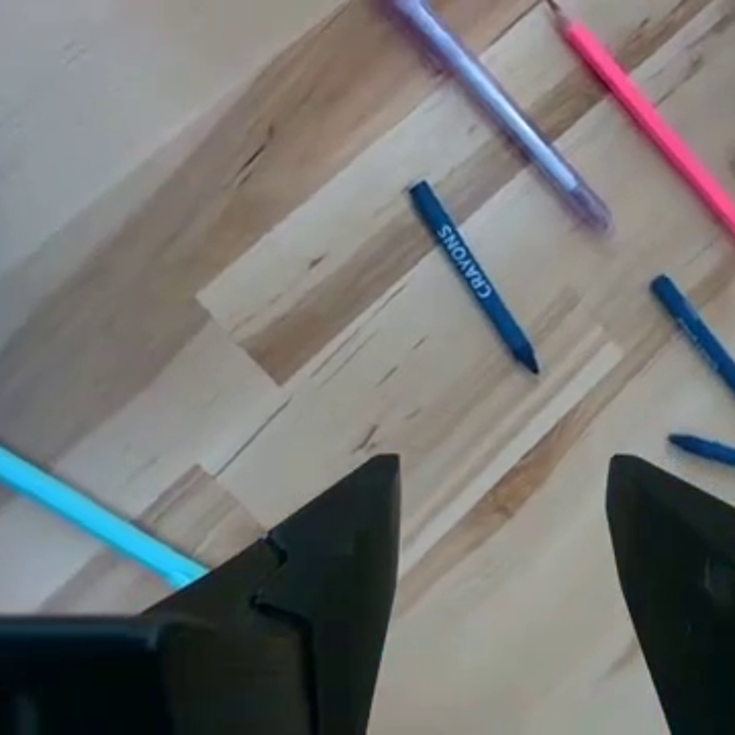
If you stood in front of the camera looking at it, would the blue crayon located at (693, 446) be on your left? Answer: Yes.
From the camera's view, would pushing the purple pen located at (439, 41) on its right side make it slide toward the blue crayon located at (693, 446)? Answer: No.
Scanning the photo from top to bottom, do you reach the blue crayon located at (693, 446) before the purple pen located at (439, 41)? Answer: No.
